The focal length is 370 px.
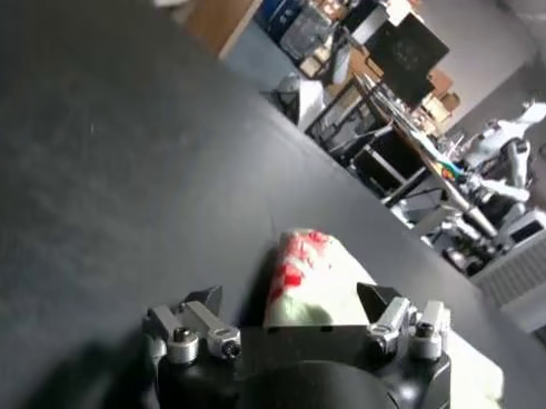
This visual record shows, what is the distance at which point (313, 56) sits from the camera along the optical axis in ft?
18.925

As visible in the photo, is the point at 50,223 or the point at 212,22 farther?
the point at 212,22

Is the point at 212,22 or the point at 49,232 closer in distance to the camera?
the point at 49,232

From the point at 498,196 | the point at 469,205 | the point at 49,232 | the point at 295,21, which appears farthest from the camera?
the point at 295,21

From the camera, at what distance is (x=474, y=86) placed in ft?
24.308

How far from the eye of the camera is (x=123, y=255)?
20.4 cm

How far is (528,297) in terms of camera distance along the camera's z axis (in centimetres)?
126.9

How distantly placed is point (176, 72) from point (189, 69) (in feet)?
0.121

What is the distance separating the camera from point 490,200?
100.17 inches

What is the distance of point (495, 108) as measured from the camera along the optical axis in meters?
7.440

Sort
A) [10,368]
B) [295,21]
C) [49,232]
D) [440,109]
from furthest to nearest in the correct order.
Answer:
[440,109] → [295,21] → [49,232] → [10,368]

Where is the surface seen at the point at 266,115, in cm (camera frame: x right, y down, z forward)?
(-1.0, -12.9, 52.8)

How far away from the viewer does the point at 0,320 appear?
14.3 cm

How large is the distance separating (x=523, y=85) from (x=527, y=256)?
24.325ft

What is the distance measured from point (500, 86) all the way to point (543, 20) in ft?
4.096

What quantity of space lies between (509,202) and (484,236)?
98.9cm

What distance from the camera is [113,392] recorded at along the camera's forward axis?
6.09 inches

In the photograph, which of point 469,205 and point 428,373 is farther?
point 469,205

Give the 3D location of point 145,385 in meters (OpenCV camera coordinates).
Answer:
(-0.058, 0.082, 0.166)

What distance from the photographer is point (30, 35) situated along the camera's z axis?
281 millimetres

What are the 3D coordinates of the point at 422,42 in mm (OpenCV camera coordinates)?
(828, -897, 2008)

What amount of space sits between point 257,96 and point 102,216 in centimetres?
39.1

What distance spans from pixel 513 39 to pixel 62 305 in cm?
886.4
